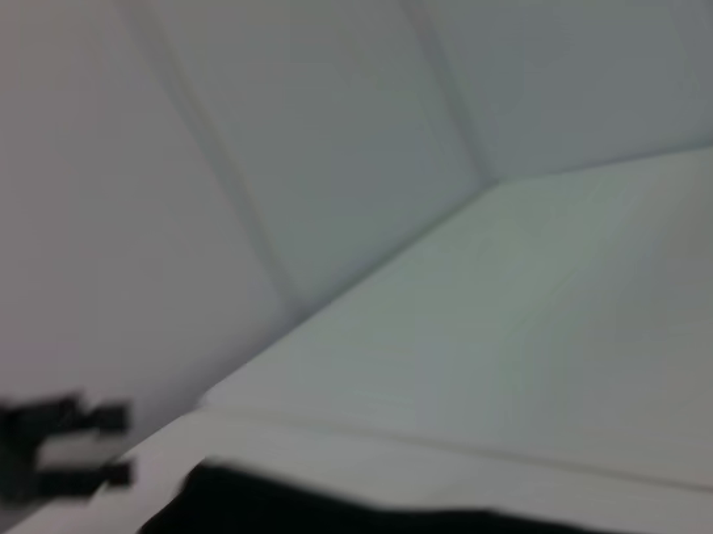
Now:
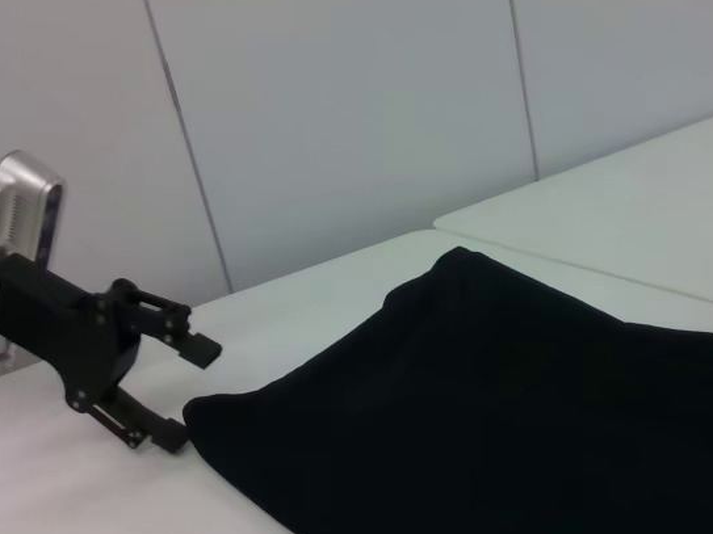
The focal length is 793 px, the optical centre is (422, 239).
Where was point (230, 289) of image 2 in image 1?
out of view
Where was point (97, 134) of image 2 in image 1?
out of view
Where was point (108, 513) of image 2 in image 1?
out of view
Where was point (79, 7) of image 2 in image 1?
out of view
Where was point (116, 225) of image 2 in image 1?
out of view
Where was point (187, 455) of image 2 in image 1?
out of view
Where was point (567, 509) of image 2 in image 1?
out of view
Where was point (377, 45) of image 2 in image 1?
[81, 238]
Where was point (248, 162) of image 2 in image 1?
out of view
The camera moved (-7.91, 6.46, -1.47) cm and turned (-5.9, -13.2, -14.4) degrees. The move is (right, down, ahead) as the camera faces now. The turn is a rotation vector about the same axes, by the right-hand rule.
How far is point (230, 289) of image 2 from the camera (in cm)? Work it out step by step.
In image 1: out of view, so can't triangulate
Depth ≈ 83.6 cm
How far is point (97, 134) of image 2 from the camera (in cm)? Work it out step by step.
In image 1: out of view, so can't triangulate
Depth ≈ 75.4 cm
